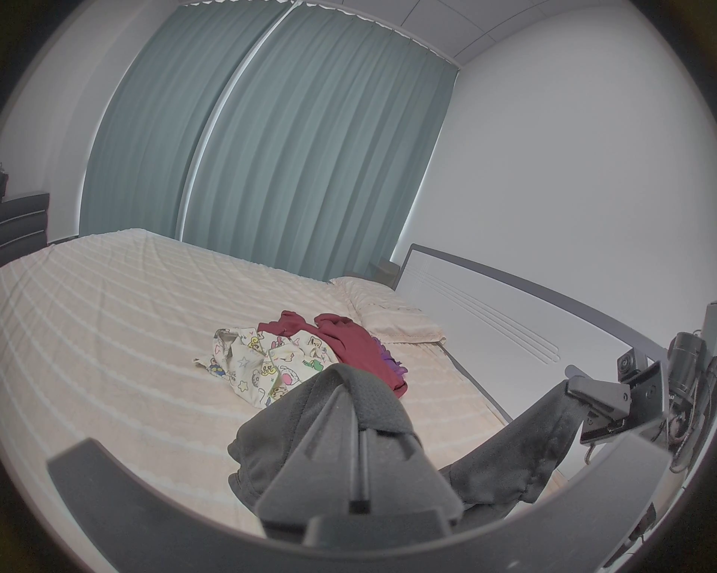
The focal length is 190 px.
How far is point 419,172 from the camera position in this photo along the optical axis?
1.514 m

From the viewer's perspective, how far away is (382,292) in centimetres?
121.9

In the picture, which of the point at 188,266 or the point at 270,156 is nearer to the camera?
the point at 188,266

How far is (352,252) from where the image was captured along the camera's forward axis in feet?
5.544

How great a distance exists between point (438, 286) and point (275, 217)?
1264mm

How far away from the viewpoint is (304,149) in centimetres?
125.2

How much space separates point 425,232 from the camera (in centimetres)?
131.4

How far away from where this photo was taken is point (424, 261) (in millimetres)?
1198

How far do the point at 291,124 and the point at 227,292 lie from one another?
4.395 feet

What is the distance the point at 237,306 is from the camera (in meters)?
0.629

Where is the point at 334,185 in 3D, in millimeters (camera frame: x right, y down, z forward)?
(-183, -792, 1413)

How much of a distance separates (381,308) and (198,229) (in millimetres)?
1540

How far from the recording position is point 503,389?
52.5 cm

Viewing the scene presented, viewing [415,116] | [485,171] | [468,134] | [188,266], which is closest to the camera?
[188,266]

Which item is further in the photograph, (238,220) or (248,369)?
(238,220)

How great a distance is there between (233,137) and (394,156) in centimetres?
129.8

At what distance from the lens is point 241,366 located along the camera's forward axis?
13.72 inches

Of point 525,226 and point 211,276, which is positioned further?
point 211,276

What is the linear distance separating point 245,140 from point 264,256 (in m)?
0.928

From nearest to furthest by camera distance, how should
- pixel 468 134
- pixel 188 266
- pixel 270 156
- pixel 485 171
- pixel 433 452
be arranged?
pixel 433 452, pixel 188 266, pixel 485 171, pixel 468 134, pixel 270 156

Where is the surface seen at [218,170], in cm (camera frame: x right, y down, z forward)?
(-106.5, -88.9, 113.9)

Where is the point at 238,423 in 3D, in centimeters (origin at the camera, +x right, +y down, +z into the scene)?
(-21.8, 25.0, 27.1)

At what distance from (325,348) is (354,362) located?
0.079 meters
